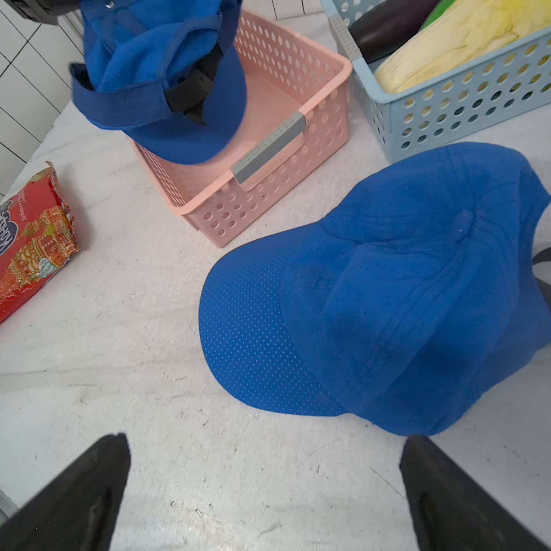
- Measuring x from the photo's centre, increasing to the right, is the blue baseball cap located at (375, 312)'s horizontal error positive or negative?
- positive
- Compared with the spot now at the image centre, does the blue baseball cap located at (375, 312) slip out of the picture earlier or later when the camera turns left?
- earlier
